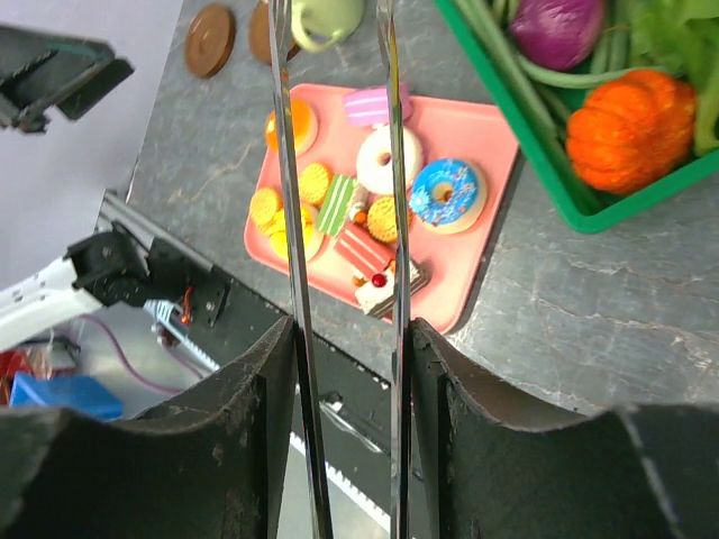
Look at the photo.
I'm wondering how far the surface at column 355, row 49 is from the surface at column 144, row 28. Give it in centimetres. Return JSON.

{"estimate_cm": 45.6}

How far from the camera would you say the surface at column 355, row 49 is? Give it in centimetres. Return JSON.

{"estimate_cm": 50.1}

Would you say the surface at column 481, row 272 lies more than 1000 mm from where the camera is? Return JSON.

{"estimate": false}

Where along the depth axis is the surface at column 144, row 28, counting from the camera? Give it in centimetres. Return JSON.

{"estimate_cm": 73.6}

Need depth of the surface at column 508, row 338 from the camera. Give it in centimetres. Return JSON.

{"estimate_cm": 38.3}

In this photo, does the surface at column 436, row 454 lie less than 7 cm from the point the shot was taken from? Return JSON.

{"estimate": false}

